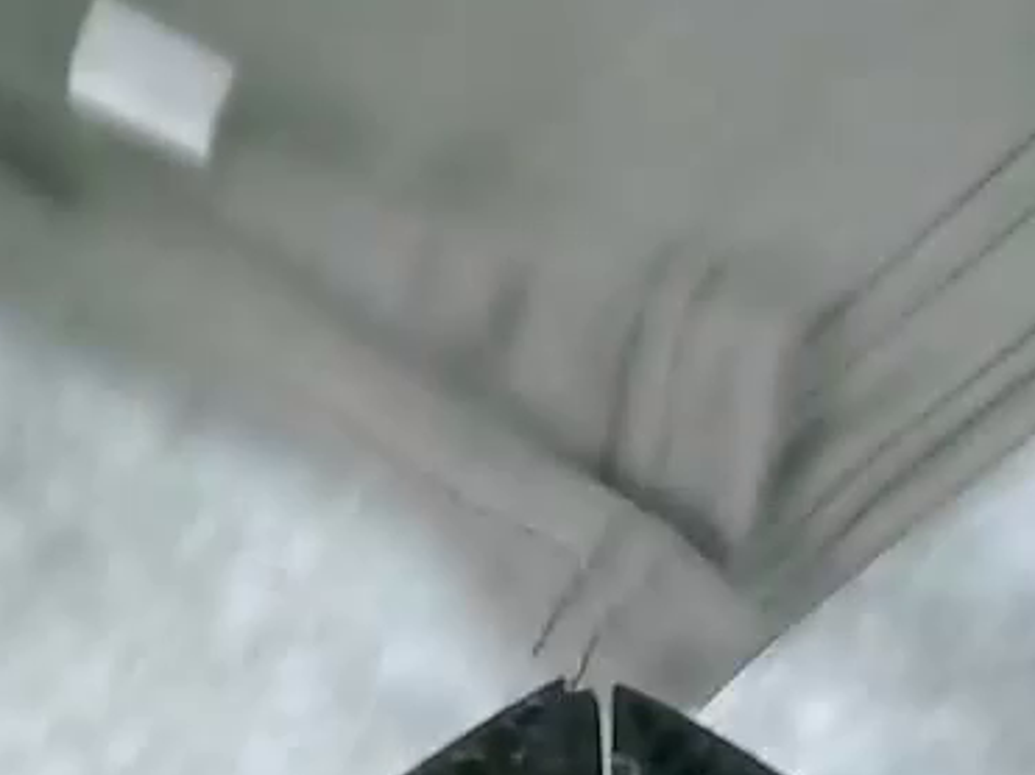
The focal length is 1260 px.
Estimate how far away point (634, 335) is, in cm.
17.4
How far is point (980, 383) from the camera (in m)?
0.18
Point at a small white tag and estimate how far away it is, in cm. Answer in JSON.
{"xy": [149, 65], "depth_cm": 16.0}
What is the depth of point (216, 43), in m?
0.16
